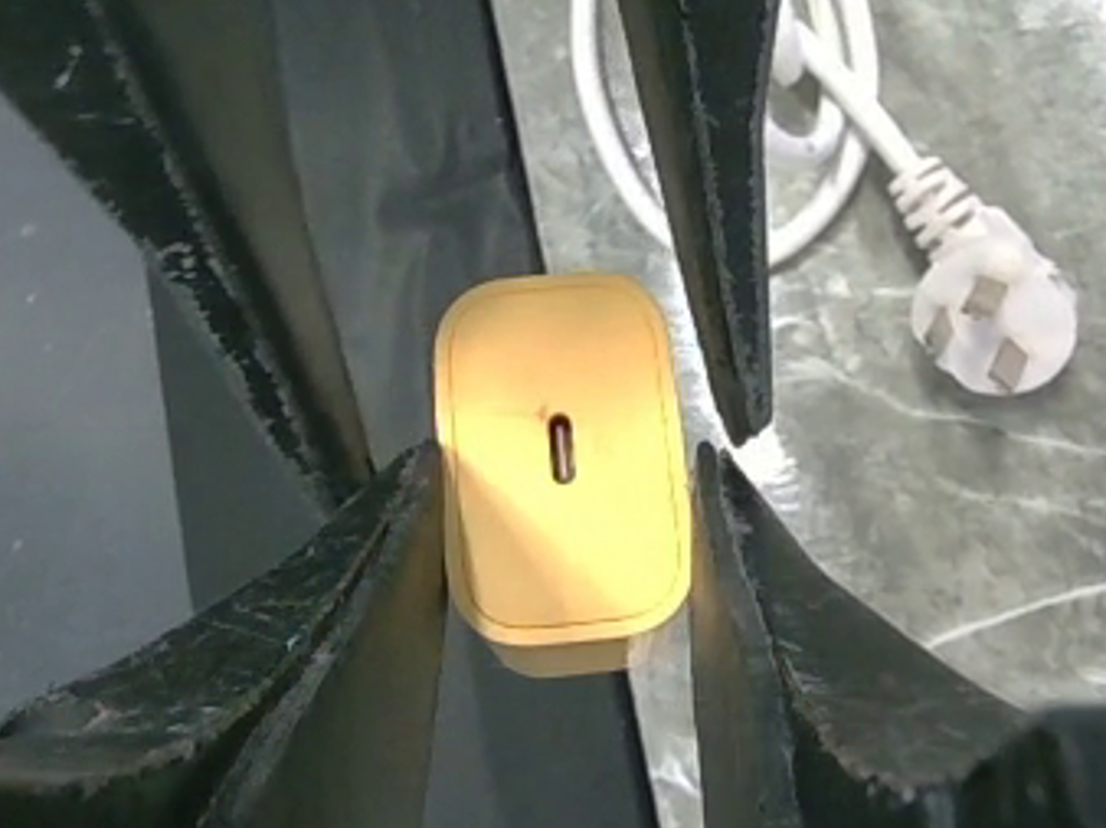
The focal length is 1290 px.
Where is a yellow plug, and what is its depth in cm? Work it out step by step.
Position in the image: (557, 368)
Edge pixels: (551, 276), (578, 671)
Span in the image = √((578 - 551)² + (671 - 276)²) = 396 px
Real span ≈ 4.5 cm
Distance = focal length × real span / span in the image = 1290 × 4.5 / 396 = 14.7 cm
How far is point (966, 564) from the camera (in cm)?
29.2
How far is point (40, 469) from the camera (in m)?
0.382
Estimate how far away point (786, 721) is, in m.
0.077
